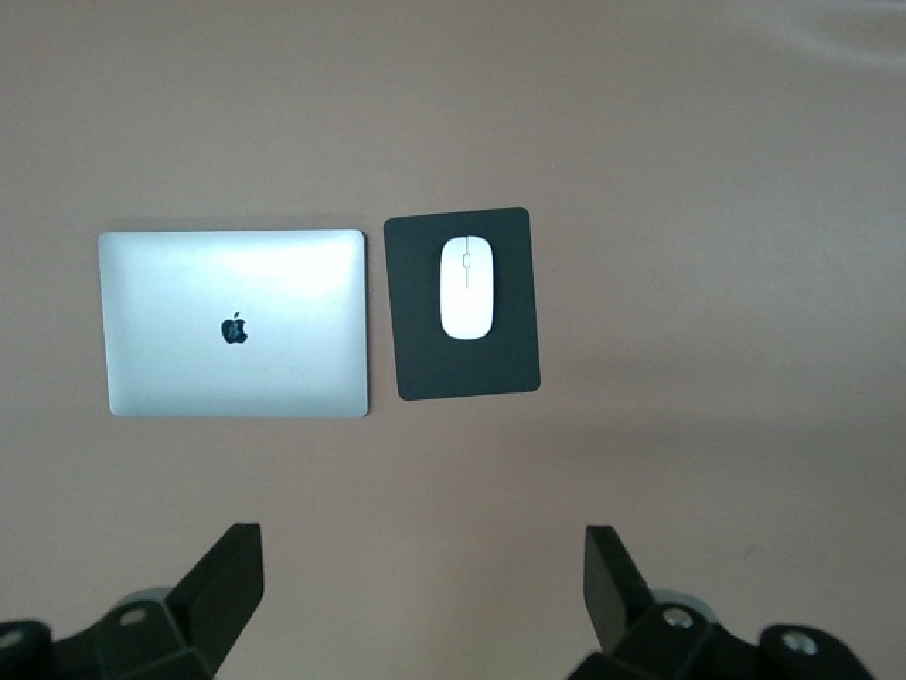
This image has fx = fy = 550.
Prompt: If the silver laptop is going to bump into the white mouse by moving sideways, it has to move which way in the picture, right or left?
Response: right

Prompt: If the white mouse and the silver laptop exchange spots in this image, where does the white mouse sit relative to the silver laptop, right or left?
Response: left

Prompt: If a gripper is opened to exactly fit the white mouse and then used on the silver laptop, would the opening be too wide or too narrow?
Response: too narrow

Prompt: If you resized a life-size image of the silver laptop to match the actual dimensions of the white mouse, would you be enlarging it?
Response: no

